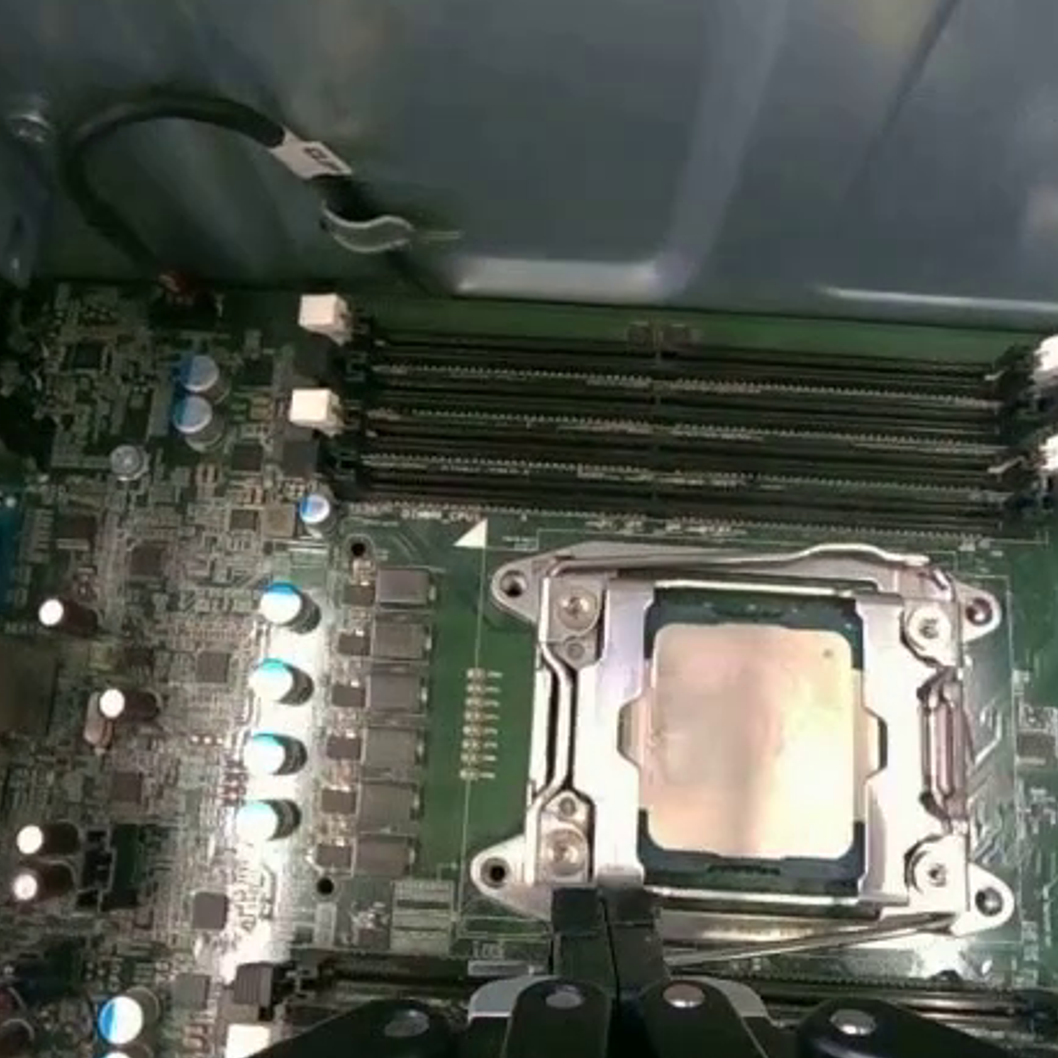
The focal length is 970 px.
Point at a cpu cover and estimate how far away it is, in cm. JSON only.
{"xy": [934, 732], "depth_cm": 18.5}
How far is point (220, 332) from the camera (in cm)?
20.7
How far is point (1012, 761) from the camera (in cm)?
18.9
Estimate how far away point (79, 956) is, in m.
0.180
